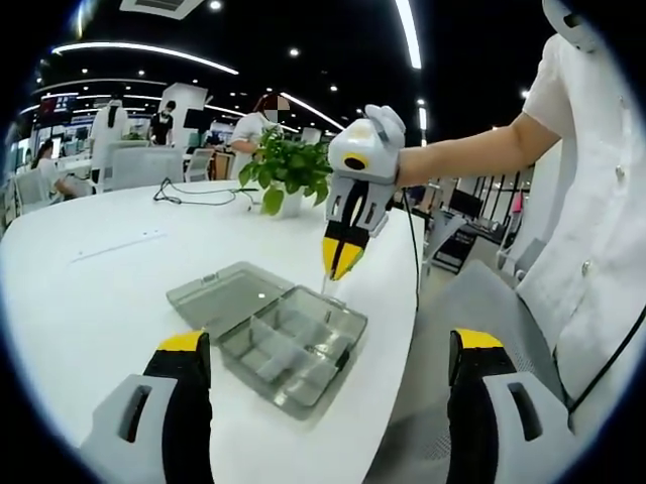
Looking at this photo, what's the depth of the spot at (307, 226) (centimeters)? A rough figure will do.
74 cm
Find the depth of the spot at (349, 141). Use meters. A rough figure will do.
0.20 m
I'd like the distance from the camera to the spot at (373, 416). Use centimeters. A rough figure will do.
17 cm
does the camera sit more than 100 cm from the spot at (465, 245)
yes
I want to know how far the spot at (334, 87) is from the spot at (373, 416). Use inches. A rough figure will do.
197 in
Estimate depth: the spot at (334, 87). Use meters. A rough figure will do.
3.74 m
